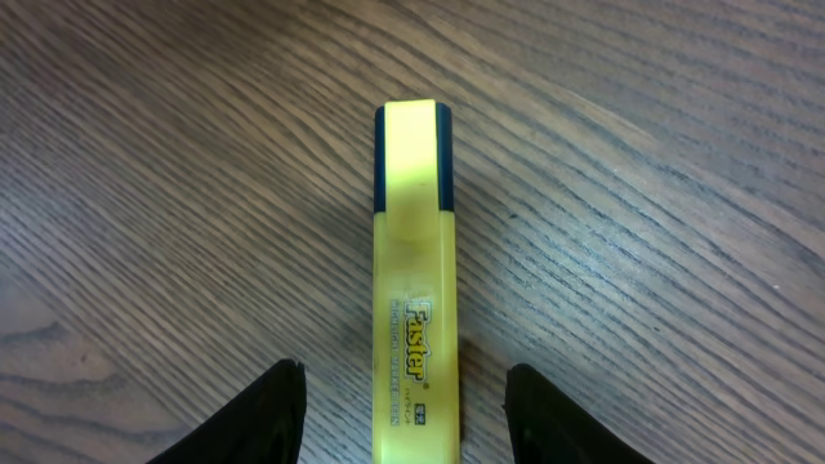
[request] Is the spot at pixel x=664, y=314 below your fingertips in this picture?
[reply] No
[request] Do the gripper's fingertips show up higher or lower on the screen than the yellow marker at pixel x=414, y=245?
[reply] Lower
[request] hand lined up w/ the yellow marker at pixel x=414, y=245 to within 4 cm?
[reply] Yes
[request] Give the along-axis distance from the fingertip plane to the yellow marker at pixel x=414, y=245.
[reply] 3 cm
